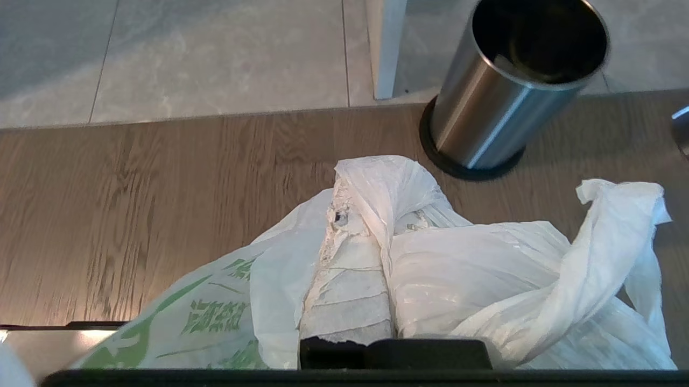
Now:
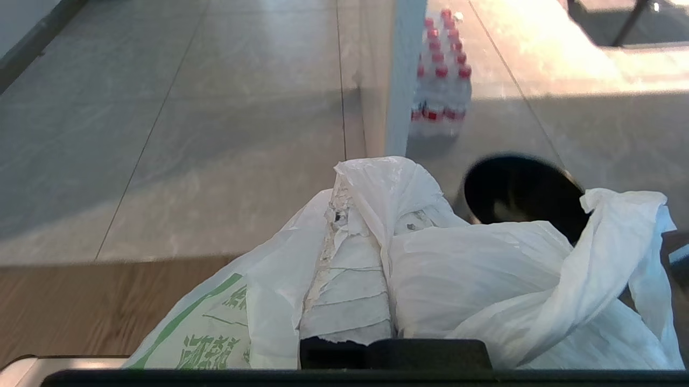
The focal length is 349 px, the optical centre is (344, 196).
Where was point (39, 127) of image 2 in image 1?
out of view
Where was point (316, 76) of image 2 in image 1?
out of view
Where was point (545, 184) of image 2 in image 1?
[561, 20]
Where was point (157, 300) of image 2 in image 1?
[158, 159]
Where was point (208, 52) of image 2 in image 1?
out of view
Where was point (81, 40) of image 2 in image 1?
out of view
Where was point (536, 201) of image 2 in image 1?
[548, 43]
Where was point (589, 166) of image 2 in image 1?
[611, 19]
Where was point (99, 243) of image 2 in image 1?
[90, 106]
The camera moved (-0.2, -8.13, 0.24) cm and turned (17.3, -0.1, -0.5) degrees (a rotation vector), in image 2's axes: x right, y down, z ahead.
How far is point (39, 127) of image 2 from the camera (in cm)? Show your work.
In image 1: out of view, so can't triangulate
Estimated depth: about 109.9 cm
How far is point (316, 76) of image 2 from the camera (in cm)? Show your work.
In image 1: out of view, so can't triangulate
Estimated depth: about 123.9 cm
